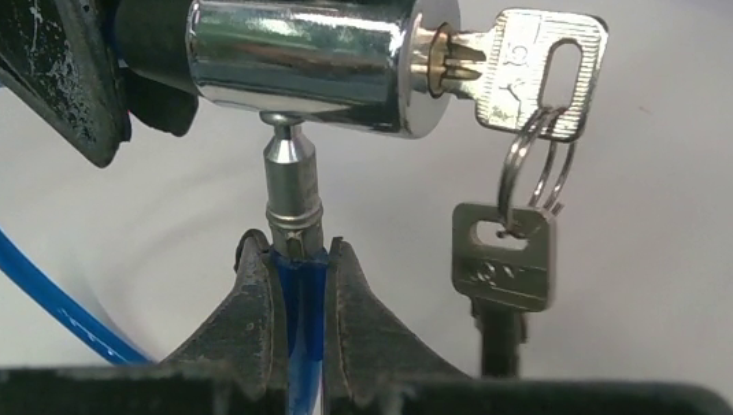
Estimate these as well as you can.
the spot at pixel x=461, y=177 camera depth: 394 mm
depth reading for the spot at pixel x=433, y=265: 340 mm
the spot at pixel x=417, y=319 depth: 313 mm
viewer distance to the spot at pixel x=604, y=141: 424 mm
